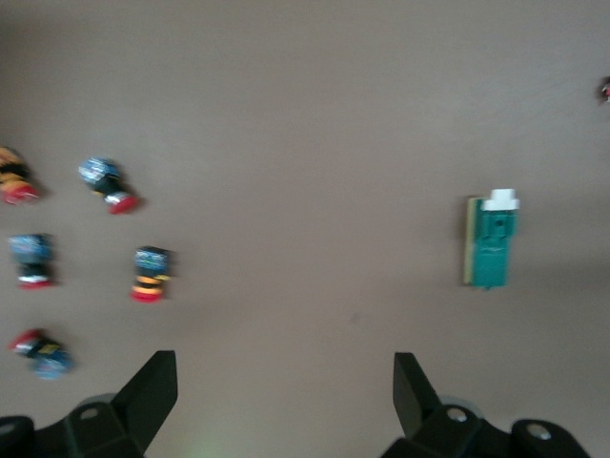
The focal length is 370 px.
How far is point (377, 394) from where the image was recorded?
56.2 cm

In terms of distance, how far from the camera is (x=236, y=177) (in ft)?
1.703

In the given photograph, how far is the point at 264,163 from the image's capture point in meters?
0.515

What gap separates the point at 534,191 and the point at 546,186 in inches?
0.70

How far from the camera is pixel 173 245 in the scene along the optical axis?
0.536 m

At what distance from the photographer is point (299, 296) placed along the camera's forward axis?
54.2 cm

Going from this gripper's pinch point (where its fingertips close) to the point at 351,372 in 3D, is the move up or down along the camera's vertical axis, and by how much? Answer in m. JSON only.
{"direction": "down", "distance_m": 0.149}

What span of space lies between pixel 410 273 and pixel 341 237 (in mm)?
113

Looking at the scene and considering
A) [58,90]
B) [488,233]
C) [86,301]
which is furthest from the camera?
[86,301]

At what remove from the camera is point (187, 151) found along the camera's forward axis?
0.515 m

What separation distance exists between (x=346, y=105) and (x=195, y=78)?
0.683ft

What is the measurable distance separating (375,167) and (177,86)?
0.959 feet

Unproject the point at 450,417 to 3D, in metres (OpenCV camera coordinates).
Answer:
(0.040, 0.051, 0.102)

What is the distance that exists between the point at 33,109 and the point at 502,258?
0.679m

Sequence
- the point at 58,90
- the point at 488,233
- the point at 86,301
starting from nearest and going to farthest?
the point at 488,233 → the point at 58,90 → the point at 86,301

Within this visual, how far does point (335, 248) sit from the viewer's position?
0.530 metres

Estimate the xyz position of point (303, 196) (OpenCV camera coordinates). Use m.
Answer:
(-0.006, -0.052, 0.520)

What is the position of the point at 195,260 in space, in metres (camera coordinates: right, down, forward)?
(-0.163, 0.039, 0.538)

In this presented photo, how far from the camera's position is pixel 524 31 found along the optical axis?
0.480m

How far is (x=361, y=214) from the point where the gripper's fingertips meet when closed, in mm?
378

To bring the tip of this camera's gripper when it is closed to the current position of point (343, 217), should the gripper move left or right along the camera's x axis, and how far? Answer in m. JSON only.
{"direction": "right", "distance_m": 0.061}

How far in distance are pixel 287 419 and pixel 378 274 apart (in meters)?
0.270

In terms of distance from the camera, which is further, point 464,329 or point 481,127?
point 464,329

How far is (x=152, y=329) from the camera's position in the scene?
0.557m

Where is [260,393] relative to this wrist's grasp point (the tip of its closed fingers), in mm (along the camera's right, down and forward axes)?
(-63, 185, 403)

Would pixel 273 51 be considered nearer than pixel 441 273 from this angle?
Yes

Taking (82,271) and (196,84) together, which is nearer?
(196,84)
